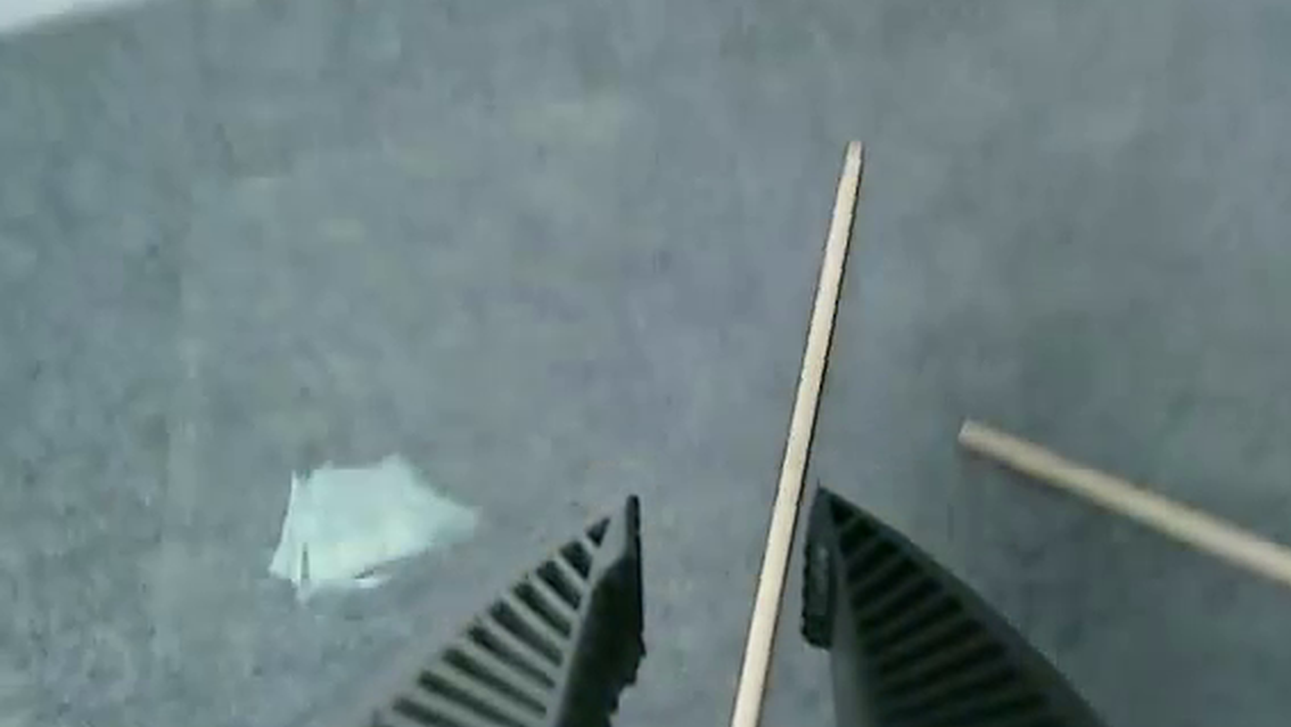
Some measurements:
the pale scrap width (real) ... 36 mm.
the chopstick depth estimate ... 271 mm.
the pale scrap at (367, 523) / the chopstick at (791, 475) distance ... 119 mm.
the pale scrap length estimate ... 54 mm.
